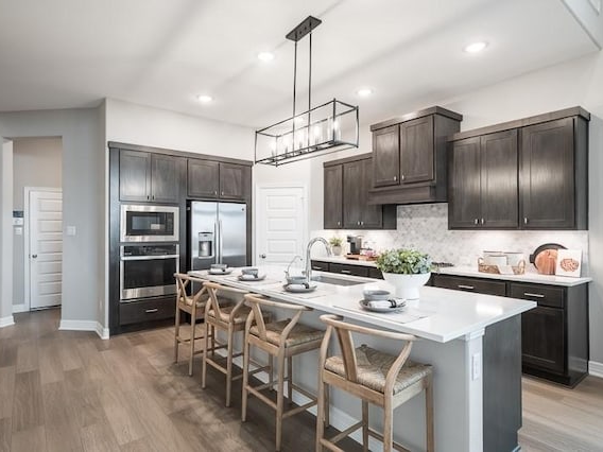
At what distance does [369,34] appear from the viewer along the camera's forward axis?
3.06 m

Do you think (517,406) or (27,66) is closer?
(517,406)

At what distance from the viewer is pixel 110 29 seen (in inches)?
116

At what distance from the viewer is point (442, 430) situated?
192cm

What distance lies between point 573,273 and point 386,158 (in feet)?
7.43

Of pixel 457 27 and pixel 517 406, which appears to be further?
pixel 457 27

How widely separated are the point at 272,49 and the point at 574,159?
9.48 feet

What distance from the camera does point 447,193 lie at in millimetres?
4301

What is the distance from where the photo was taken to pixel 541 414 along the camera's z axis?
108 inches

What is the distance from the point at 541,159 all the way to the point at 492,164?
17.7 inches

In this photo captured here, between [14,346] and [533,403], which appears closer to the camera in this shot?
[533,403]

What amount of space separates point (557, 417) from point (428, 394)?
1.55 m

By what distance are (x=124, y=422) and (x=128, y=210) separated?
2.78 meters

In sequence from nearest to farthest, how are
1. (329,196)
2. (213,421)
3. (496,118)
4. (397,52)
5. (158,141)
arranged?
(213,421)
(397,52)
(496,118)
(158,141)
(329,196)

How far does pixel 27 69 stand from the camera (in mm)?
3682

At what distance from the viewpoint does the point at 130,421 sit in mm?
2568

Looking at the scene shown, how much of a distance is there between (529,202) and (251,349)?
120 inches

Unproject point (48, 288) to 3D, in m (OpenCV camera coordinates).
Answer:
(-4.33, 1.06, 6.12)

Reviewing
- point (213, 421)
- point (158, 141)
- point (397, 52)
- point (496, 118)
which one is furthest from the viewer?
point (158, 141)

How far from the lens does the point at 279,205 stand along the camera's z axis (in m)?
6.08

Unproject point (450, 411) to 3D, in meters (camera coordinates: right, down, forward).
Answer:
(0.76, 0.95, 1.89)

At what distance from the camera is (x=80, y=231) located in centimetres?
490

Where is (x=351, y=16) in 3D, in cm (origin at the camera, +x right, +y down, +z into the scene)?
(39, -161, 281)
